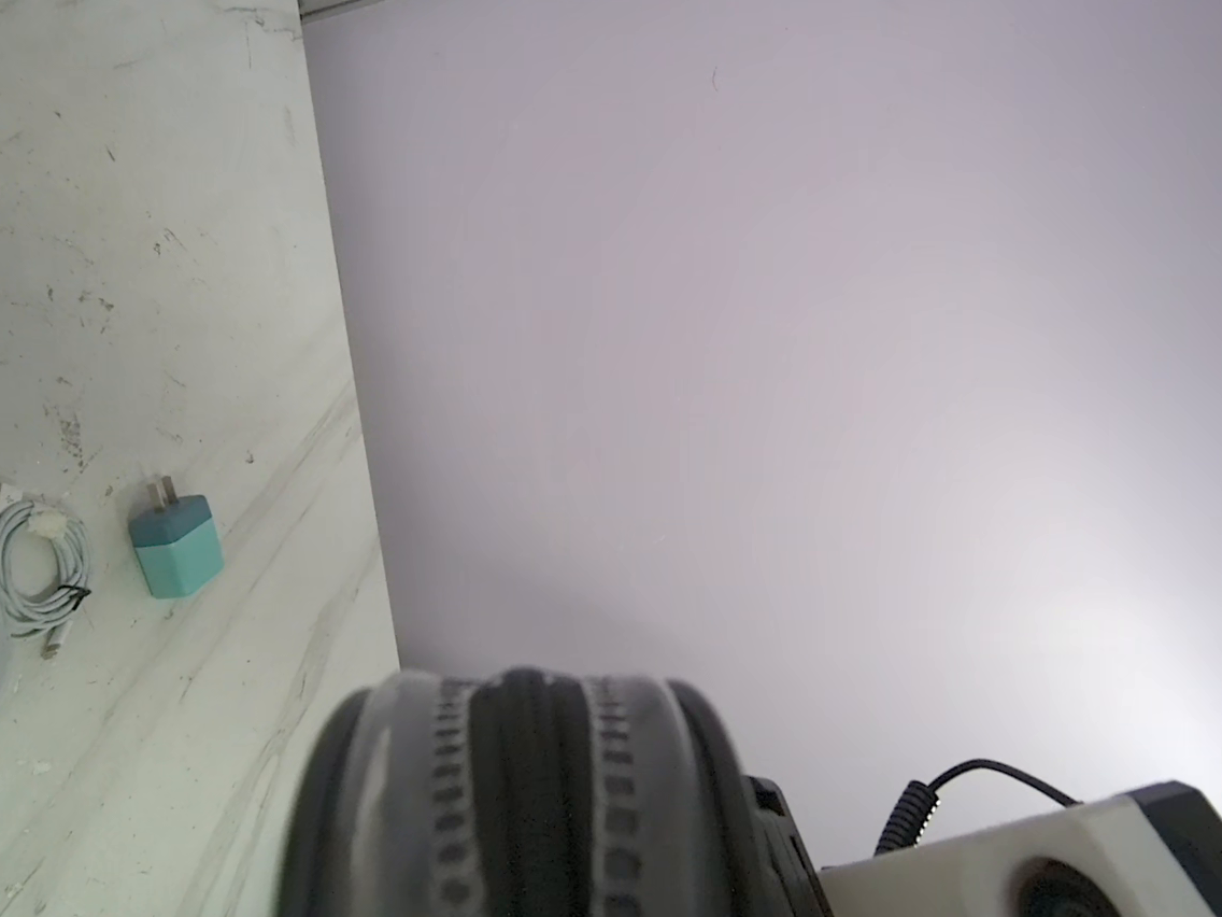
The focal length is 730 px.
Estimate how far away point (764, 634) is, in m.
0.744
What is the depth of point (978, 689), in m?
0.712
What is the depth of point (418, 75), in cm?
73.5
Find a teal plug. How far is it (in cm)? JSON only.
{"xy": [175, 538], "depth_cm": 41.0}
